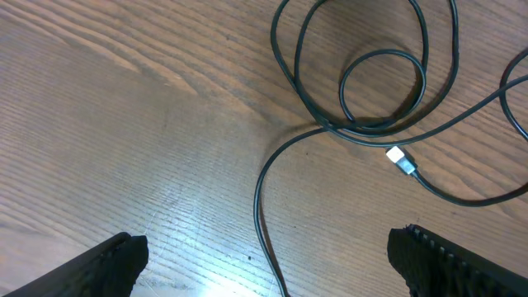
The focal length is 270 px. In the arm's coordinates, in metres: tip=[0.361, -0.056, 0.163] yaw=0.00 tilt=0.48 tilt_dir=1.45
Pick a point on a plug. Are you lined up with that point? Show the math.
Plug: at (398, 157)
Spot straight below the gripper: (254, 185)
Error right in the picture ≈ 0.144 m
Error up in the picture ≈ 0.030 m
Picture right, in the arm's axes = (cos(yaw), sin(yaw)) = (cos(0.00), sin(0.00)) = (1.000, 0.000)
Picture up, in the arm's axes = (-sin(yaw), cos(yaw)) = (0.000, 1.000)
Move = error right · picture right + error up · picture up = 0.144 · (1.000, 0.000) + 0.030 · (0.000, 1.000) = (0.144, 0.030) m
Target = tip + move = (0.361, -0.056) + (0.144, 0.030) = (0.505, -0.026) m
Length of the move = √(0.144² + 0.030²) = 0.147 m
Lined up (within 0.02 m)? 0.147 ≥ 0.02, so no
